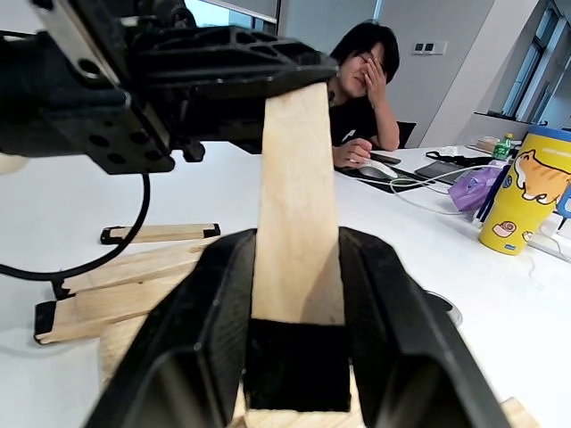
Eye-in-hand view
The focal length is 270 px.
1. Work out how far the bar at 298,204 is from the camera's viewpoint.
It's roughly 9.8 centimetres from the lens.
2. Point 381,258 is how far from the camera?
Close to 7.1 centimetres.
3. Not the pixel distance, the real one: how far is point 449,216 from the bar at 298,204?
~60.7 centimetres
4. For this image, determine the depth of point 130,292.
It's about 23.1 centimetres away.
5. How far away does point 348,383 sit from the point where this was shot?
Approximately 7.8 centimetres.
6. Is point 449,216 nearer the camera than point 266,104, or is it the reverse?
Point 266,104.
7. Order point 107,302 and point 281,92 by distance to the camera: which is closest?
Point 281,92 is the nearer one.
